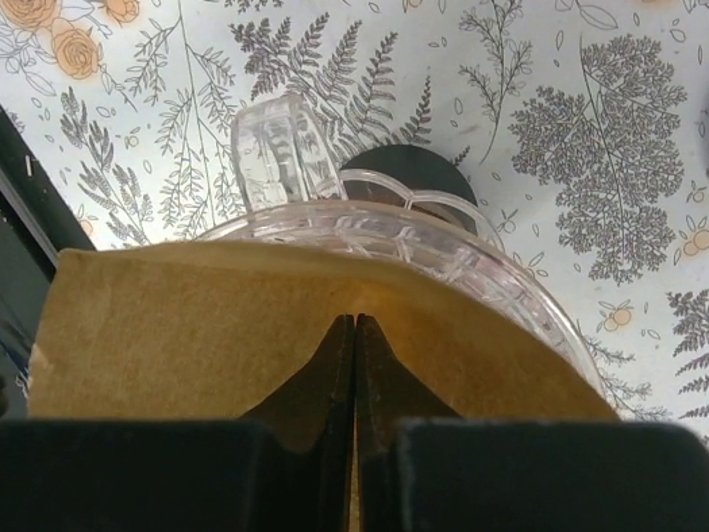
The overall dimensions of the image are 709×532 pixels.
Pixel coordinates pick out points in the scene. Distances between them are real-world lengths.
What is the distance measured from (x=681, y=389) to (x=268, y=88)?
0.988 ft

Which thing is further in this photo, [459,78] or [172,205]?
[172,205]

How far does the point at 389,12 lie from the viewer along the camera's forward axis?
272 mm

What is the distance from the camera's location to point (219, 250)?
0.129m

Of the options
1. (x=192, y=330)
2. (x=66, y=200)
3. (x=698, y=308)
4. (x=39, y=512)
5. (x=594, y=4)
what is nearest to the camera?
(x=39, y=512)

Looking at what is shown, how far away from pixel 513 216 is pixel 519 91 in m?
0.068

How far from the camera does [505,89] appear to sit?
0.907ft

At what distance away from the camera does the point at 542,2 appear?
26.1cm

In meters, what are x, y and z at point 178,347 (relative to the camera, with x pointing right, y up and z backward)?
(-0.042, -0.020, -0.127)

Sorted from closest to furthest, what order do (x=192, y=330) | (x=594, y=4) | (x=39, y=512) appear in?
(x=39, y=512) < (x=192, y=330) < (x=594, y=4)

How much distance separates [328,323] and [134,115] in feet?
0.768

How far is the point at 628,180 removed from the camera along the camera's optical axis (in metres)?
0.282

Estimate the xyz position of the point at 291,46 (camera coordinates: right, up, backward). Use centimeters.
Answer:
(-3.4, 11.9, -28.4)

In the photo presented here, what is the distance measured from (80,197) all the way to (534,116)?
0.273 m

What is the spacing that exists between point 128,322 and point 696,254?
0.294 metres

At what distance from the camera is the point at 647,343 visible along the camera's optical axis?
0.309 m

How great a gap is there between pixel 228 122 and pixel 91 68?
86mm

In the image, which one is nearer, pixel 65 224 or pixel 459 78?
pixel 459 78

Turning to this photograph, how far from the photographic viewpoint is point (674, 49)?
260 millimetres

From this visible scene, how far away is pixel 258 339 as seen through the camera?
13.0 centimetres

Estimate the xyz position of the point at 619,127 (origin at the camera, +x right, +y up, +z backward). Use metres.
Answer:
(0.139, 0.073, -0.275)

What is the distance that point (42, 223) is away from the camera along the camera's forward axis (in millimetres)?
346
